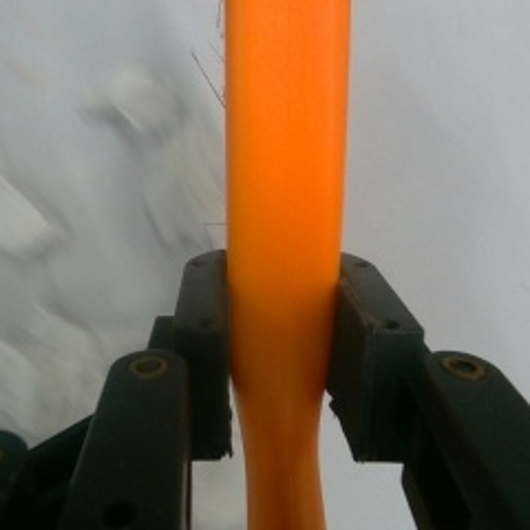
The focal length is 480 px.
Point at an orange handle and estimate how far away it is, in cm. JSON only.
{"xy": [288, 34], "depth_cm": 7.9}
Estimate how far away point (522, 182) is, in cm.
23.1
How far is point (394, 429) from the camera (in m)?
0.078
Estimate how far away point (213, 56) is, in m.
0.233
